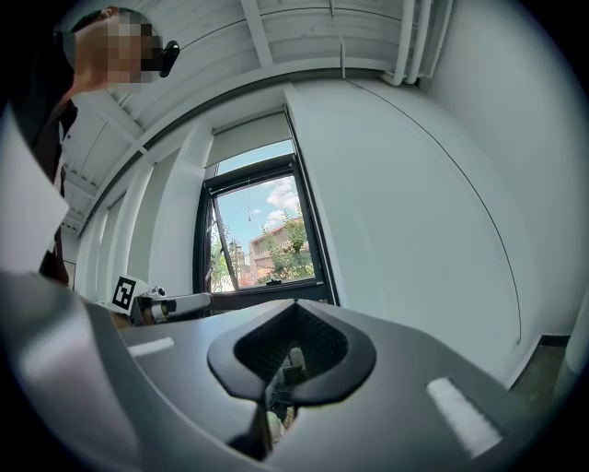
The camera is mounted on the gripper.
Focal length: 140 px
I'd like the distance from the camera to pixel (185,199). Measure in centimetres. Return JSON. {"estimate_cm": 70.3}
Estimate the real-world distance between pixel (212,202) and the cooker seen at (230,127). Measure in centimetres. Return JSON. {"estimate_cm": null}
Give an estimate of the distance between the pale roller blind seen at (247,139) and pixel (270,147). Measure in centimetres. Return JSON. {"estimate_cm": 22.7}
